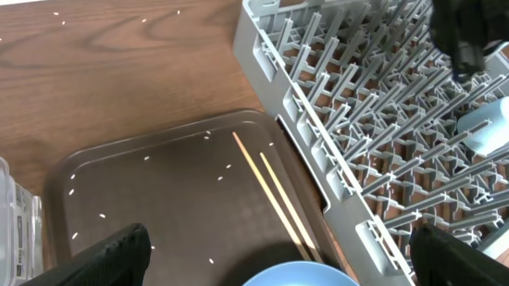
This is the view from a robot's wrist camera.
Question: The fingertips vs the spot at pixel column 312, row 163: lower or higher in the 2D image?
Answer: lower

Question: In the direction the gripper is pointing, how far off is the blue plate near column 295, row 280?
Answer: 16.2 cm

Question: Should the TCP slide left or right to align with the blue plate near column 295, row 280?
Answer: right

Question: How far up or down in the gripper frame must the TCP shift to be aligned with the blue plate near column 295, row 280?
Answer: down by 22.8 cm

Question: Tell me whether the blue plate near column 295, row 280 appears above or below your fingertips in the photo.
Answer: below

